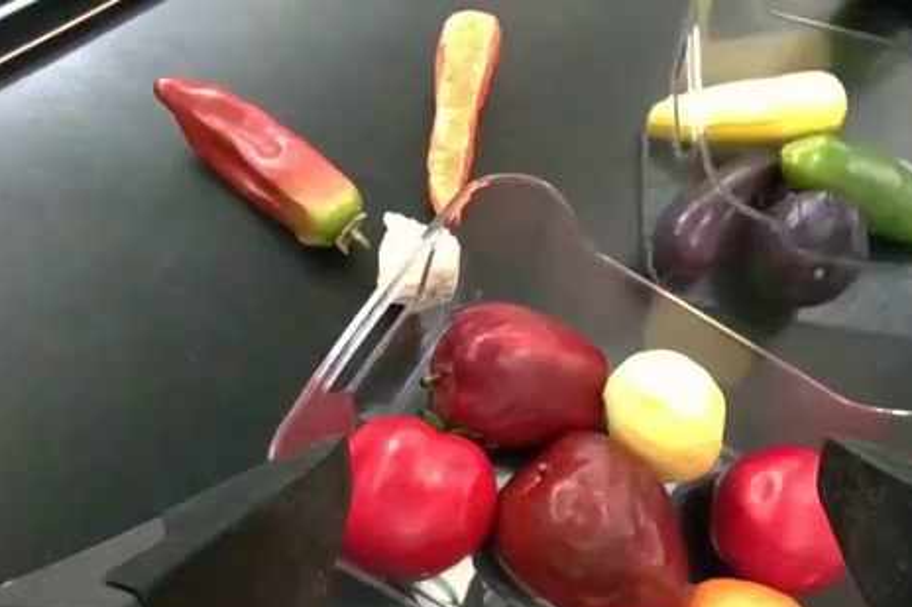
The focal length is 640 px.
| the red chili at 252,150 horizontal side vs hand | left |
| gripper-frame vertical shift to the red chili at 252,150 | up: 4.5 cm |
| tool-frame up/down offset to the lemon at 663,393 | down: 5.4 cm |
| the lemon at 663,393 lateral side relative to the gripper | right |
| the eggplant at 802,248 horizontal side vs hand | right |
